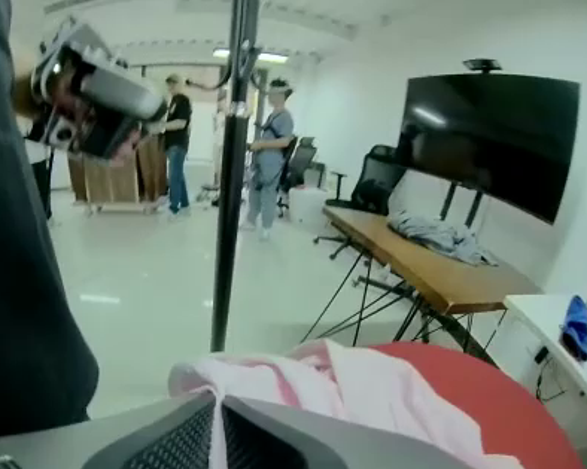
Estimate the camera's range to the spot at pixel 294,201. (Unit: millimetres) 3240 millimetres.
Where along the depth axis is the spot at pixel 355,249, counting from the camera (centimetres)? 272.2 centimetres.
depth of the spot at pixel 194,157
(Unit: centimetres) 447.6 centimetres.
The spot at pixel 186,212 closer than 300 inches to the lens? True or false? True.
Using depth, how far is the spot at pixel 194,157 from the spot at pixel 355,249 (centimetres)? 374.7 centimetres.
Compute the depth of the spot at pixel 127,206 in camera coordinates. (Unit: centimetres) 269.7 centimetres.
